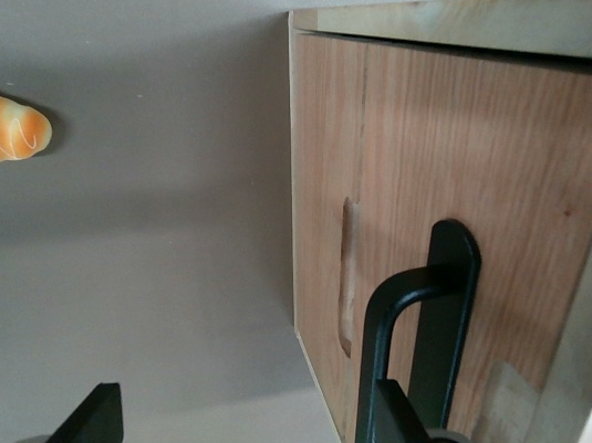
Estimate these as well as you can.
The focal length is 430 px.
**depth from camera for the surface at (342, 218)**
11.5 inches

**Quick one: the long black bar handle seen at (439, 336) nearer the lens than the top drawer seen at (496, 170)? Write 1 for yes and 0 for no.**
0

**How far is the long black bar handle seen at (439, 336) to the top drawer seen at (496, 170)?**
2.9 inches

